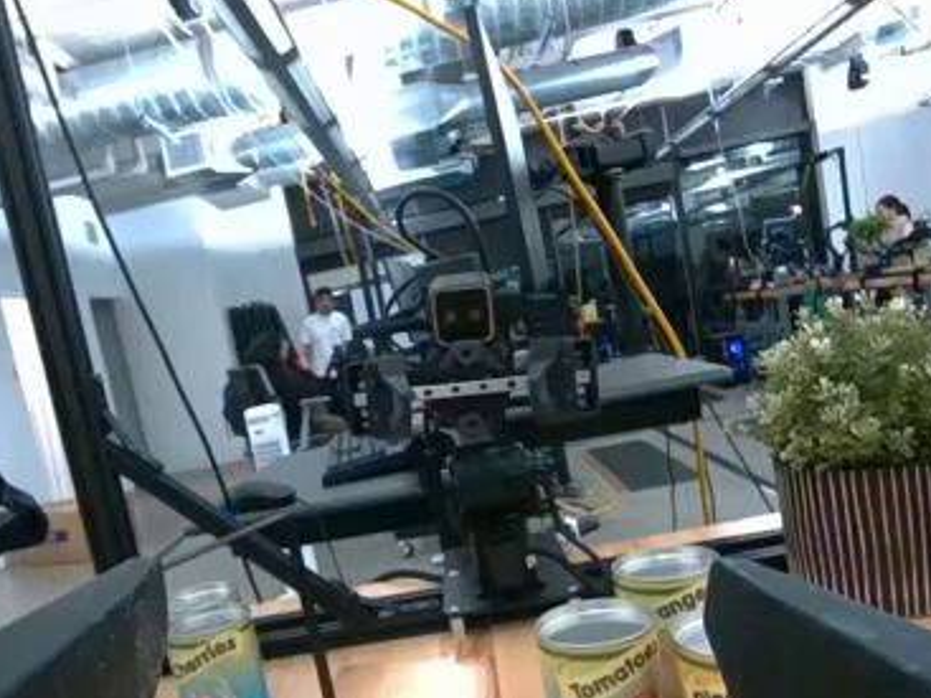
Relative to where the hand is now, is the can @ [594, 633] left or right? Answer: Right
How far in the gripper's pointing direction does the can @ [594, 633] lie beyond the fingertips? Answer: 30.4 centimetres
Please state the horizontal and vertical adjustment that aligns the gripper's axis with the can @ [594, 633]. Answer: Right by 11.6 centimetres, down by 20.6 centimetres
